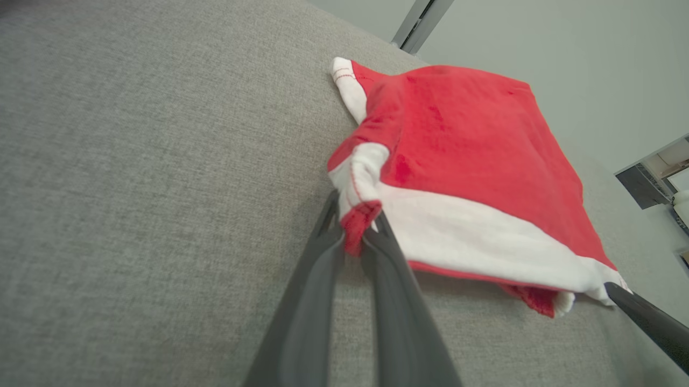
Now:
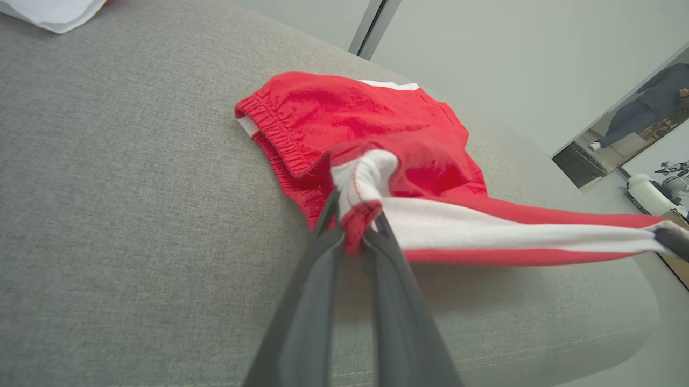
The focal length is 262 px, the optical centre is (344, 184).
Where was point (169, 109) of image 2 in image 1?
[89, 250]
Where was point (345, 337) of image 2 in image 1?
out of view
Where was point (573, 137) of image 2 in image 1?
[640, 158]
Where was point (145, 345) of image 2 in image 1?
out of view
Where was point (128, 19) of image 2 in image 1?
[59, 19]
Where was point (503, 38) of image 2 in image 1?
[587, 36]
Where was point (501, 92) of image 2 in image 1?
[571, 100]
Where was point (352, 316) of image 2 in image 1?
out of view
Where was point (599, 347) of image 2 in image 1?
out of view
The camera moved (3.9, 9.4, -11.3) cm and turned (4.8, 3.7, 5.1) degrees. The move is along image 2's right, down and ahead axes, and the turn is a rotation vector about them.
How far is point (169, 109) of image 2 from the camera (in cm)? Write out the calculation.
Match in image 1: (89, 250)
Lens distortion: too large to triangulate
Depth ≈ 19.1 cm
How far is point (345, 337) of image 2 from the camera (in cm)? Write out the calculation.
Match in image 1: out of view, so can't triangulate
Depth ≈ 16.5 cm
